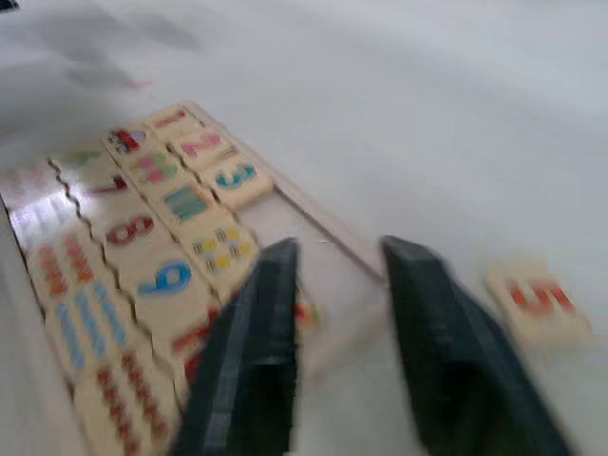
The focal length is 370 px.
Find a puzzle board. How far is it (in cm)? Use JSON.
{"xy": [142, 223], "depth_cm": 17.4}
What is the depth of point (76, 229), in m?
0.173
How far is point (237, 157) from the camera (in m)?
0.208
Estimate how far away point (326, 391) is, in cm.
12.2
